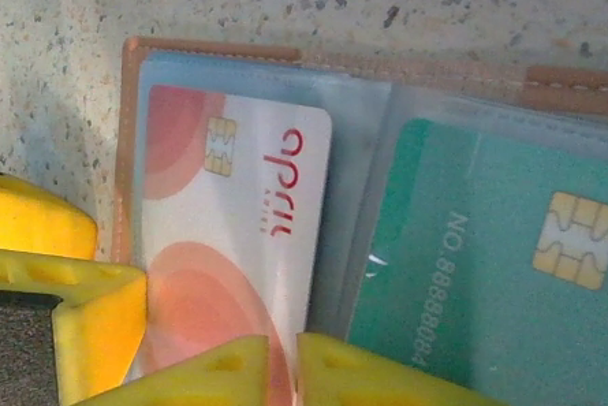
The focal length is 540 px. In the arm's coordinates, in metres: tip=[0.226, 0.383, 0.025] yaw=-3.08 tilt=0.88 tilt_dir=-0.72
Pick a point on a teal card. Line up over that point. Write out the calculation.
Teal card: pixel (491, 295)
Where the gripper would land: (331, 347)
Error right in the picture ≈ 0.036 m
Error up in the picture ≈ 0.013 m
Picture right, in the arm's axes = (cos(yaw), sin(yaw)) = (cos(-3.08), sin(-3.08)) = (-0.998, -0.062)
Picture up, in the arm's axes = (-sin(yaw), cos(yaw)) = (0.062, -0.998)
Move = error right × picture right + error up × picture up = 0.036 × (-0.998, -0.062) + 0.013 × (0.062, -0.998) = (-0.035, -0.015) m
Target = tip + move = (0.226, 0.383) + (-0.035, -0.015) = (0.191, 0.368) m
Distance to move = √((-0.035)² + (-0.015)²) = 0.038 m
Lined up before moving (within 0.02 m)? 0.038 ≥ 0.02, so no
